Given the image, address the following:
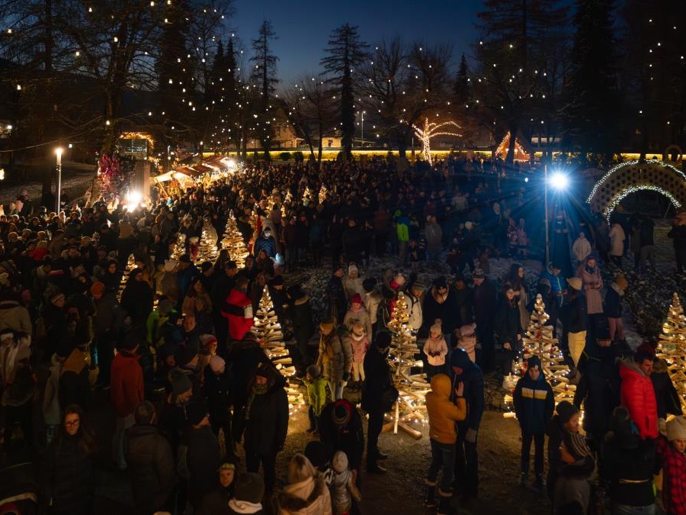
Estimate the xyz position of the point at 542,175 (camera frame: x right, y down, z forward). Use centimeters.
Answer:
(954, -394, 2788)

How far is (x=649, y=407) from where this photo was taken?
574 cm

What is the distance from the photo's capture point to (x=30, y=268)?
36.0ft

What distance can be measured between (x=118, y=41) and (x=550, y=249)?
708 inches

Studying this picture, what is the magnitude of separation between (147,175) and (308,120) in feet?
110

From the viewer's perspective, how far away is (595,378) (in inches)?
235

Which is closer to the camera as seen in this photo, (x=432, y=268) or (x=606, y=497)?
(x=606, y=497)

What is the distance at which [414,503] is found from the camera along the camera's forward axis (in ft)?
19.2

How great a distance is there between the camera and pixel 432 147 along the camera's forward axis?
73.1 meters

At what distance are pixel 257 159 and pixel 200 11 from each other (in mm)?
32895

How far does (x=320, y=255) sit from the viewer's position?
16.6 metres

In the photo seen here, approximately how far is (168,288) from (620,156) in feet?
105

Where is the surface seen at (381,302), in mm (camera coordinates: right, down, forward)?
(616, 715, 9333)

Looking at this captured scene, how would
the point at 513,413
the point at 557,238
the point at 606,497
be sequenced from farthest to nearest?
the point at 557,238 > the point at 513,413 > the point at 606,497

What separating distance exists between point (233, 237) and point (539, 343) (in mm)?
9991

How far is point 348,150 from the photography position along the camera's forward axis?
4806cm

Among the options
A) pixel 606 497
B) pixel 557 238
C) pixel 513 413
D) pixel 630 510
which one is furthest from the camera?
pixel 557 238

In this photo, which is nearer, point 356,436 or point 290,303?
point 356,436

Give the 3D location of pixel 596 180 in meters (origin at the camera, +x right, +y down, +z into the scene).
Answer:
(10.28, -3.12, 23.60)

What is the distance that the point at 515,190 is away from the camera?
76.9 ft

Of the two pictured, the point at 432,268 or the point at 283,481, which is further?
the point at 432,268

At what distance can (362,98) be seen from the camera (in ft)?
165

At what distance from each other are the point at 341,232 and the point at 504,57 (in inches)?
1034
